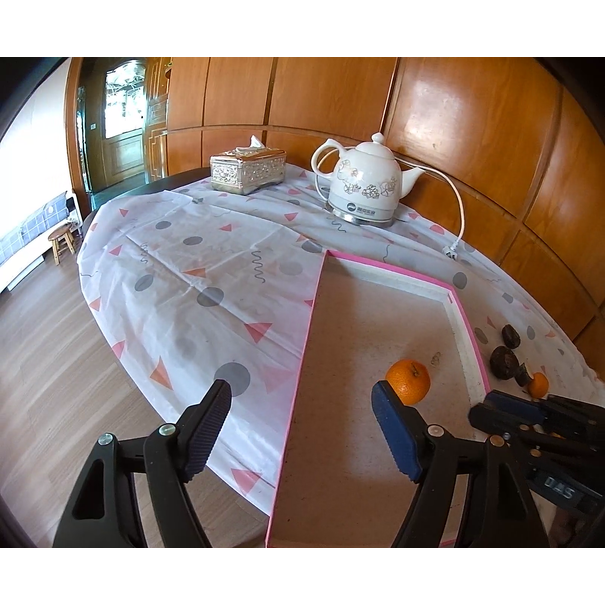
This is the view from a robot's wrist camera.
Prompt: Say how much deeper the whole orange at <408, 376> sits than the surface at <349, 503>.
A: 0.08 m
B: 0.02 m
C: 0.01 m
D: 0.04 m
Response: D

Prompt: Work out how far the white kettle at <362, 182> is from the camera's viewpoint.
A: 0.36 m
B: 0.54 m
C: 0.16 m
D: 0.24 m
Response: A

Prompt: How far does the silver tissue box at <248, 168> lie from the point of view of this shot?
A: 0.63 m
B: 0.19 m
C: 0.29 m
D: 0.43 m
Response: D

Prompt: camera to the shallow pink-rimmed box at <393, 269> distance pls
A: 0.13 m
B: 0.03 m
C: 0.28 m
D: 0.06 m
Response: C

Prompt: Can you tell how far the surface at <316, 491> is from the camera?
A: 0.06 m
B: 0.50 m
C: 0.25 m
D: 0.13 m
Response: D

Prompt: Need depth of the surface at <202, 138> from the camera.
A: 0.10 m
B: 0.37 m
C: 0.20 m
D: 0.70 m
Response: D

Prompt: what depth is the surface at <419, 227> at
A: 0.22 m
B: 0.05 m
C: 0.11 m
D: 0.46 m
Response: D

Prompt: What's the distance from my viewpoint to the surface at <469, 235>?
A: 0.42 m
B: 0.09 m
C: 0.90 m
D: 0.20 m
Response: A

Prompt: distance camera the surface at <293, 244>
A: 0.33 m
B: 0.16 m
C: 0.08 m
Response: A

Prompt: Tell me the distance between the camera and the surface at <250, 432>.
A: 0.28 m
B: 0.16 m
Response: B

